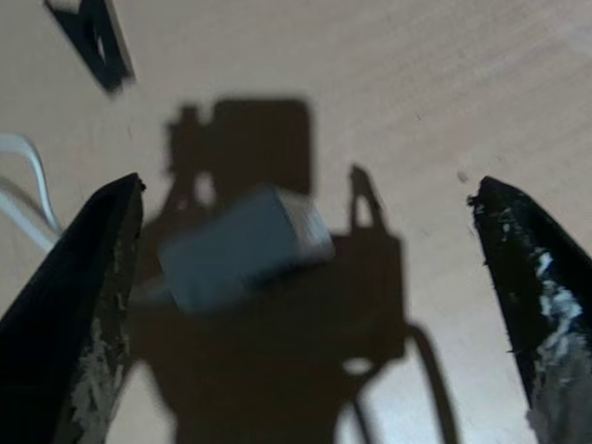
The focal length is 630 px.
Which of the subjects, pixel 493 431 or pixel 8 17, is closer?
pixel 493 431

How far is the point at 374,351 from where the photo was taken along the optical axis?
0.29 metres

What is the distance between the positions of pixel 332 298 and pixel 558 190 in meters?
0.11

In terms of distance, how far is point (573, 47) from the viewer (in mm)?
313

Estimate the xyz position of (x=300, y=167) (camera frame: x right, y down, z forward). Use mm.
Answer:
(2, -26, 310)

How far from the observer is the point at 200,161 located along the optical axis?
0.32m

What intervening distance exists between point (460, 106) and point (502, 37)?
42 mm

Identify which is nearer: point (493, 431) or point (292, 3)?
point (493, 431)

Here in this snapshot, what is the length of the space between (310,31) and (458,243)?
0.13 m

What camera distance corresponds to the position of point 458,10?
32.3 cm

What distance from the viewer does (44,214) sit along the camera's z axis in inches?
12.43

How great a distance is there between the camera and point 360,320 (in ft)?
0.96

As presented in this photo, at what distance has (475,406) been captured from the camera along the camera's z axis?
0.912ft

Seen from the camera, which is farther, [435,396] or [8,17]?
[8,17]

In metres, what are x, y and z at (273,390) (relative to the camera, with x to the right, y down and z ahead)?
(-0.011, 0.077, 0.287)

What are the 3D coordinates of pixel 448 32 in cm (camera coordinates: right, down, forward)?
(7.5, -9.4, 32.1)

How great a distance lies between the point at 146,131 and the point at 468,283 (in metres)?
0.17

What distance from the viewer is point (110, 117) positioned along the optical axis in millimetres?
325

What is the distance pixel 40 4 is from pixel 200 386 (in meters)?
0.22

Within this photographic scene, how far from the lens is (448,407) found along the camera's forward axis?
279 millimetres

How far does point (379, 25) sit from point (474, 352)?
0.17 m
